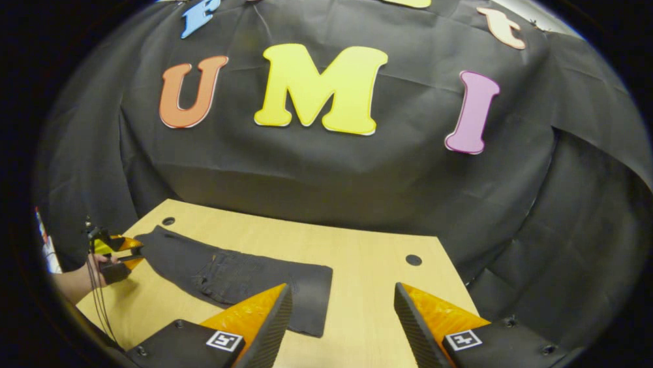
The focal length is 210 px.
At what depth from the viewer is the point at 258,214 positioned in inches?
28.82

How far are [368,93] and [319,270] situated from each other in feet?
1.846

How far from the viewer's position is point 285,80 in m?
0.544

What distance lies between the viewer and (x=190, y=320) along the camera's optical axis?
27.7 cm

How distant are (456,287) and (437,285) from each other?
0.065 m

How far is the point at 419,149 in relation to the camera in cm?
58.1

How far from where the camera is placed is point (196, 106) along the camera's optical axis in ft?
1.968

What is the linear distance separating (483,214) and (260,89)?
0.945 metres

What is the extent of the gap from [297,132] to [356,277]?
49.0 cm

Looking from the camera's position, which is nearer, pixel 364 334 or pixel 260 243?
pixel 364 334

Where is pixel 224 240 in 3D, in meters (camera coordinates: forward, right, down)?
(0.574, -0.323, 0.188)

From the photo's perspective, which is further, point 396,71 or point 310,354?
point 396,71

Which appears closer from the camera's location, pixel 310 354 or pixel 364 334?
pixel 310 354

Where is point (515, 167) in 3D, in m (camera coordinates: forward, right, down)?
(0.553, 0.714, -0.097)

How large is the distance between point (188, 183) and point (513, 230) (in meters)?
1.388

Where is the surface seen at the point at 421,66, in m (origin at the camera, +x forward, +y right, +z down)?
(0.491, 0.270, -0.410)

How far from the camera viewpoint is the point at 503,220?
2.051ft

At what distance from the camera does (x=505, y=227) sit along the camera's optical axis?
24.74 inches

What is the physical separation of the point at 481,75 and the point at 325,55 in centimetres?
50.4

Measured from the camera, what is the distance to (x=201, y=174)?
68.5 cm

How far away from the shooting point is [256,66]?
0.538m

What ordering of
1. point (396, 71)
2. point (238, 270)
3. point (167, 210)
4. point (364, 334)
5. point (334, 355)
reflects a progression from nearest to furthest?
1. point (334, 355)
2. point (364, 334)
3. point (238, 270)
4. point (396, 71)
5. point (167, 210)

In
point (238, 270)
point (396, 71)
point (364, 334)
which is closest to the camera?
point (364, 334)
